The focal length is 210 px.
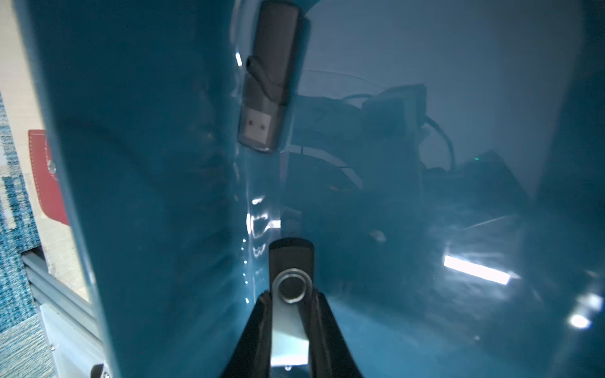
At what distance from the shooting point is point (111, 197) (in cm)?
6.3

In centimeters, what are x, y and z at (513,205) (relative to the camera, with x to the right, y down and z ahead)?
(7.1, 0.6, 6.8)

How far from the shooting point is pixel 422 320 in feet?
0.292

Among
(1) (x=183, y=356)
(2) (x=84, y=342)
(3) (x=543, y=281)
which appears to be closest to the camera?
(3) (x=543, y=281)

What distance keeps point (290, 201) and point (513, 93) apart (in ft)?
0.271

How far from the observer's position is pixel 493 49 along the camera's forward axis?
0.200 feet

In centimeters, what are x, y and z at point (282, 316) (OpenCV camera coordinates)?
(-0.4, 4.6, 7.7)

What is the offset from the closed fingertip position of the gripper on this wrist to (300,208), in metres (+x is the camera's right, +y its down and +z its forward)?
(0.003, -0.040, 0.003)

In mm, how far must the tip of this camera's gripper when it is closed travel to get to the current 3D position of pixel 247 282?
36

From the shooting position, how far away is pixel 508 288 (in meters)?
0.074

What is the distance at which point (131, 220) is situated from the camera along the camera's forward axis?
0.069m

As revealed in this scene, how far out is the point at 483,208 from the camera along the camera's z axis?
2.81 inches

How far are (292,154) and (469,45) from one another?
0.066m

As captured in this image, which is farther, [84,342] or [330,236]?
[84,342]

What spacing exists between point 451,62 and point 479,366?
0.108 meters

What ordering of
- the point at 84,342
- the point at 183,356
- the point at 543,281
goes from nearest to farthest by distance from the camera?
1. the point at 543,281
2. the point at 183,356
3. the point at 84,342

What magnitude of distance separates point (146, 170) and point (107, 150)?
12mm

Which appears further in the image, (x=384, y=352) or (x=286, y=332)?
(x=384, y=352)

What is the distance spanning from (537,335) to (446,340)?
28mm

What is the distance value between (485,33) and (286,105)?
0.065m

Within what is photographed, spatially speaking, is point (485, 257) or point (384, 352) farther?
point (384, 352)

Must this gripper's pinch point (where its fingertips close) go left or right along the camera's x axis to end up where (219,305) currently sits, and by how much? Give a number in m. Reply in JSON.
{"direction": "left", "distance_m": 0.039}

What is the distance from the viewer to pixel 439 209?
7.7 centimetres

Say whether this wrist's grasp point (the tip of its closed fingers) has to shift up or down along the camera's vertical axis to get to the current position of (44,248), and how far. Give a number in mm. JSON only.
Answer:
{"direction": "down", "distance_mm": 24}

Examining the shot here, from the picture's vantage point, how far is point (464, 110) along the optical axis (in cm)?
6.7

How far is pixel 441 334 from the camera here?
8.7 centimetres

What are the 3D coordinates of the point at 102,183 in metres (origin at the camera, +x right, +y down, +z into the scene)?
(-0.055, 0.000, 0.060)
